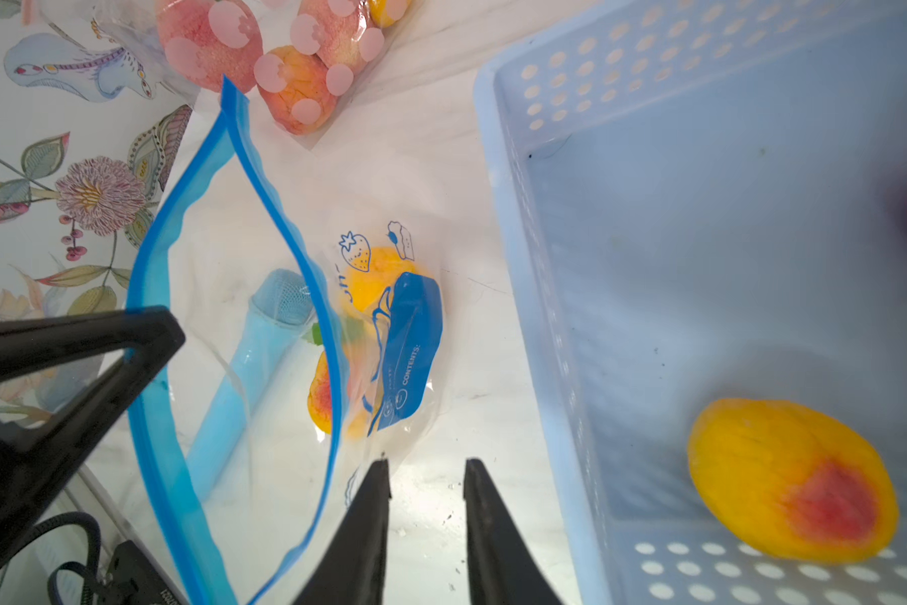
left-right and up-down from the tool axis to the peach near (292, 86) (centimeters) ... left: 10.9, then up: 10.2
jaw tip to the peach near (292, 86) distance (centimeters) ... 29.0
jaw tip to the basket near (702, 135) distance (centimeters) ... 23.9
